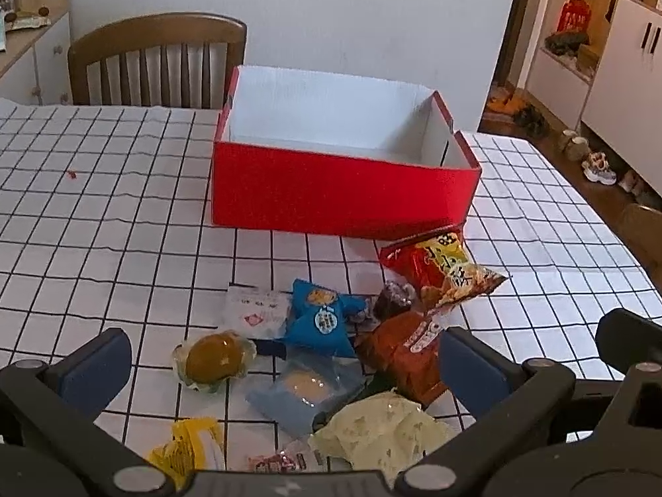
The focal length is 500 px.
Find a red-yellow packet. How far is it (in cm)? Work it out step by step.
Pixel: (435, 262)
Opposite edges: (417, 289), (464, 244)
Size in pixels = sqrt((464 - 417)**2 + (289 - 244)**2) = 65 px
Real size ~ 6.3 cm
Depth = focal length * real size / size in pixels = 500 * 6.3 / 65 = 48.5 cm
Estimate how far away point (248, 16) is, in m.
1.293
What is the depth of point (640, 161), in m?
2.052
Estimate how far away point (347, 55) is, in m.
1.394
